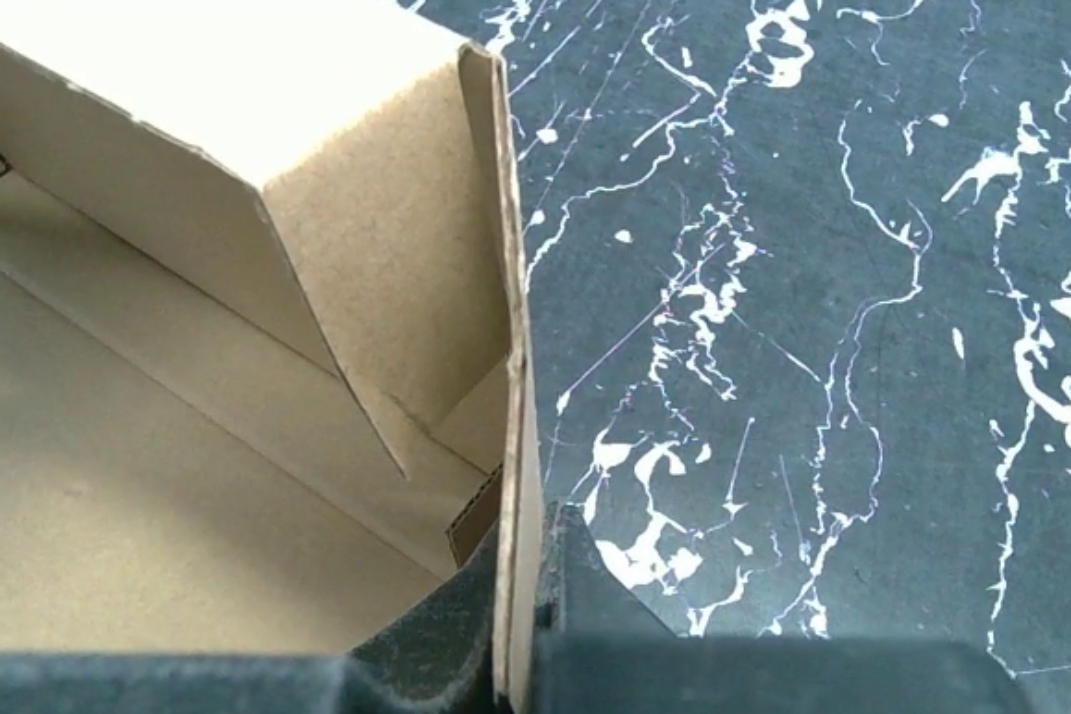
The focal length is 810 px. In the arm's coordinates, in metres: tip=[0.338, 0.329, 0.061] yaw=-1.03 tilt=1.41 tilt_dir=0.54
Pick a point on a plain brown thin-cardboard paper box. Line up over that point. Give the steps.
Plain brown thin-cardboard paper box: pixel (161, 378)
Going straight down, the gripper lands at: (541, 600)
Gap right in the image ≈ -0.098 m
Gap up in the image ≈ 0.056 m
Image right, in the arm's axes = (cos(yaw), sin(yaw)) = (cos(-1.03), sin(-1.03)) = (0.515, -0.857)
Image up, in the arm's axes = (-sin(yaw), cos(yaw)) = (0.857, 0.515)
Move = gap right · image right + gap up · image up = -0.098 · (0.515, -0.857) + 0.056 · (0.857, 0.515) = (-0.002, 0.113) m
New position = tip + move = (0.338, 0.329) + (-0.002, 0.113) = (0.336, 0.442) m
Length of the move = √((-0.002)² + 0.113²) = 0.113 m
Already lined up (within 0.02 m)? 0.113 ≥ 0.02, so no
